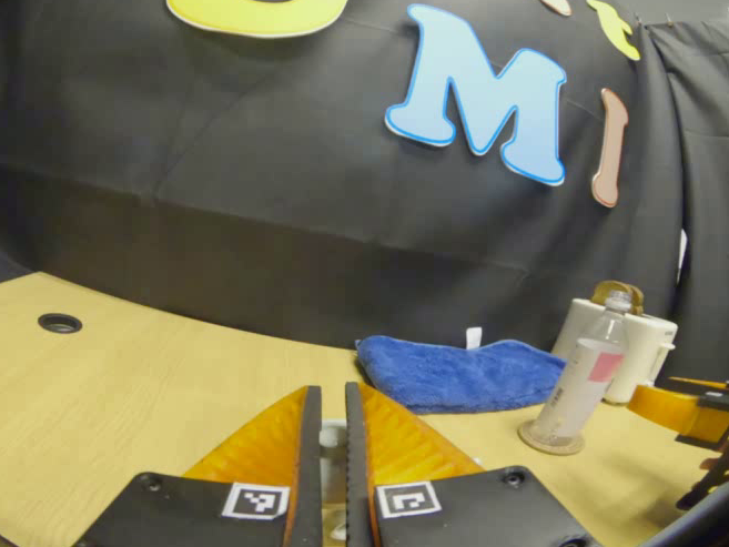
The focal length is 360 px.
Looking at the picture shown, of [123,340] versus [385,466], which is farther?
[123,340]

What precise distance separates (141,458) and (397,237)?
18.15 inches

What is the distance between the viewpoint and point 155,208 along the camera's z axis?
433 millimetres

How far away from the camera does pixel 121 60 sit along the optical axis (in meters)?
0.354

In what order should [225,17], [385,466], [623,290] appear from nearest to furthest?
1. [385,466]
2. [225,17]
3. [623,290]

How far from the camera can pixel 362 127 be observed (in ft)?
1.611

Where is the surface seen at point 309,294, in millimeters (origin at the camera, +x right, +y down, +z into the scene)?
(-82, 37, 525)

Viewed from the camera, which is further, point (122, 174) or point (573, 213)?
point (573, 213)

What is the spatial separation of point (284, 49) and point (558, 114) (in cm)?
54.1

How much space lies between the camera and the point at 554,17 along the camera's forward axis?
1.782 feet

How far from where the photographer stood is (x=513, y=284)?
0.611 m

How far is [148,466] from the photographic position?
0.584ft

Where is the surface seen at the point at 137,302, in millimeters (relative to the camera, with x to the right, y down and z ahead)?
(-352, 61, 472)

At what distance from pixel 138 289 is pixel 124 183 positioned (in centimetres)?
18.4

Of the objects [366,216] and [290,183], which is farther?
[366,216]

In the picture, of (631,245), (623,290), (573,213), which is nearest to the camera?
(623,290)

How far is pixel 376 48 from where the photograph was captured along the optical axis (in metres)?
0.472

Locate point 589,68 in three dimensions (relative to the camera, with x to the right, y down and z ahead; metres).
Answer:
(0.563, -0.523, 0.582)

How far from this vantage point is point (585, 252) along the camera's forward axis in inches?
25.58

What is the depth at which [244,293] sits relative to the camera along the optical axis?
19.80 inches

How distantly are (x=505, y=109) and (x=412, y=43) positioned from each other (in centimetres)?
21.3

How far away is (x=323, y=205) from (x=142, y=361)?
0.337 m

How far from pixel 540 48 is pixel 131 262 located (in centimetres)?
91.2
